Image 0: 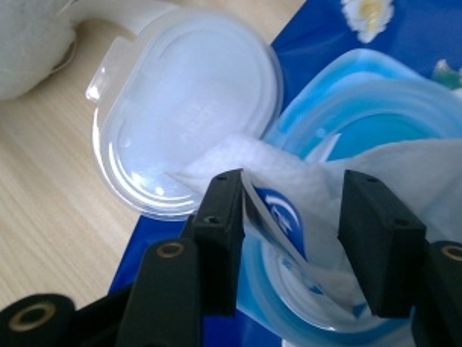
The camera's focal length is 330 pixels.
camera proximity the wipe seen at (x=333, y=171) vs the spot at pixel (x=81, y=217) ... wipe seen at (x=333, y=171)
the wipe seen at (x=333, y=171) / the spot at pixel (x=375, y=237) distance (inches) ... 1.3
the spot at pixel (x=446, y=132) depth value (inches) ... 4.1
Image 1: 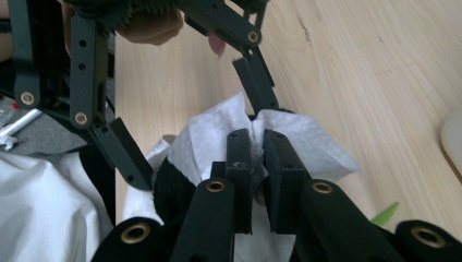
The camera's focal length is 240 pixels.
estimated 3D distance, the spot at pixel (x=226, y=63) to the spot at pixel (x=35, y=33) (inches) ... 8.9
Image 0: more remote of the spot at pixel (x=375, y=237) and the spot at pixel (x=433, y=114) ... spot at pixel (x=433, y=114)
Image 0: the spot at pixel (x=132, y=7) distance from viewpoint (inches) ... 8.2
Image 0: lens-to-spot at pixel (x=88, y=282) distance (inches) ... 7.1
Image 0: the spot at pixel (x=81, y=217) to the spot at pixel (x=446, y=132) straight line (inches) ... 7.1
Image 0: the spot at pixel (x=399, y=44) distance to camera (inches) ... 4.6
